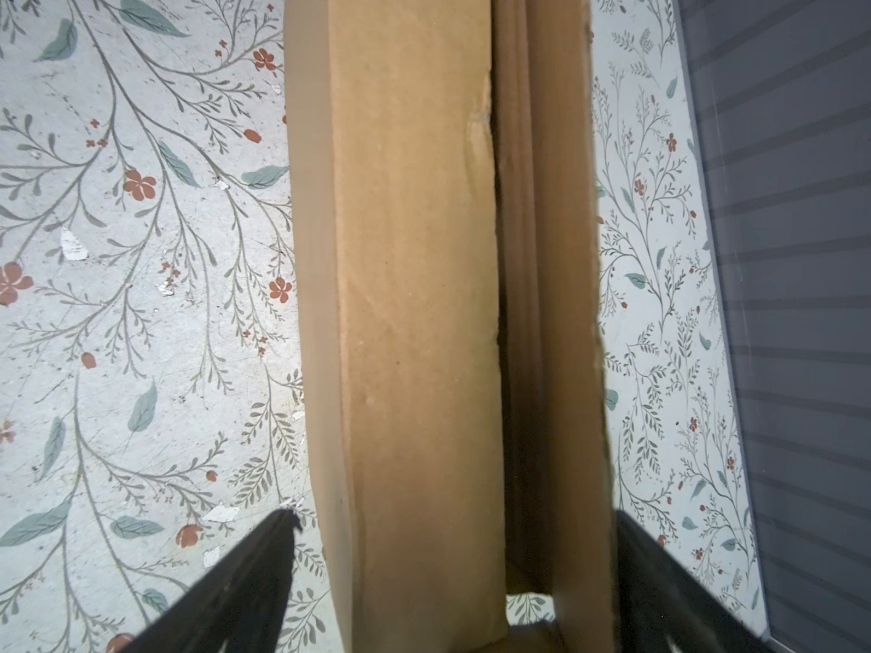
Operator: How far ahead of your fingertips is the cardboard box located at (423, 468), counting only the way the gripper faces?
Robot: Close to 9mm.
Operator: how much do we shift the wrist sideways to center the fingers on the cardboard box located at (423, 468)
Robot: Probably 6mm to the left.
